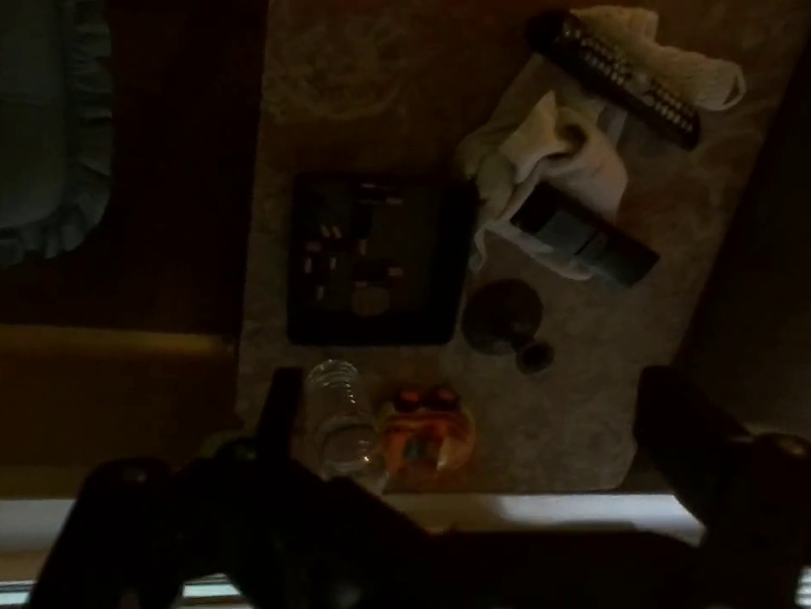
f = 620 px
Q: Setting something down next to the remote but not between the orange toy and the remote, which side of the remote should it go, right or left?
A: Right.
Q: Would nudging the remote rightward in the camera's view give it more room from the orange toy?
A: Yes.
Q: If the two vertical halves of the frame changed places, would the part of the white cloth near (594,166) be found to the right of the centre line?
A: No.
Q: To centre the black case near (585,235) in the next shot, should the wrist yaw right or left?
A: Right.
